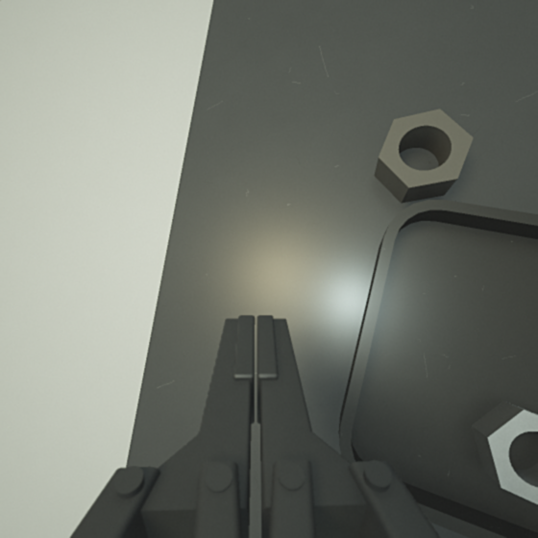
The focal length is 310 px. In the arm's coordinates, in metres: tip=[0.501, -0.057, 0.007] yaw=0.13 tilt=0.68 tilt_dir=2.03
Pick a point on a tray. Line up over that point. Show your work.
Tray: pixel (449, 360)
Going straight down, the gripper lands at: (288, 333)
Error right in the picture ≈ 0.079 m
Error up in the picture ≈ -0.013 m
Picture right, in the arm's axes = (cos(yaw), sin(yaw)) = (cos(0.13), sin(0.13)) = (0.992, 0.130)
Picture up, in the arm's axes = (-sin(yaw), cos(yaw)) = (-0.130, 0.992)
Move = error right × picture right + error up × picture up = 0.079 × (0.992, 0.130) + (-0.013) × (-0.130, 0.992) = (0.080, -0.003) m
Target = tip + move = (0.501, -0.057) + (0.080, -0.003) = (0.581, -0.060) m
Length of the move = √(0.080² + (-0.003)²) = 0.080 m
Lined up already (within 0.02 m)? 0.080 ≥ 0.02, so no
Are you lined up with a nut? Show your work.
Nut: pixel (431, 139)
Going straight down, the gripper lands at: (288, 333)
Error right in the picture ≈ 0.081 m
Error up in the picture ≈ 0.100 m
Picture right, in the arm's axes = (cos(yaw), sin(yaw)) = (cos(0.13), sin(0.13)) = (0.992, 0.130)
Picture up, in the arm's axes = (-sin(yaw), cos(yaw)) = (-0.130, 0.992)
Move = error right × picture right + error up × picture up = 0.081 × (0.992, 0.130) + 0.100 × (-0.130, 0.992) = (0.067, 0.110) m
Target = tip + move = (0.501, -0.057) + (0.067, 0.110) = (0.568, 0.053) m
Length of the move = √(0.067² + 0.110²) = 0.129 m
Lined up (within 0.02 m)? 0.129 ≥ 0.02, so no
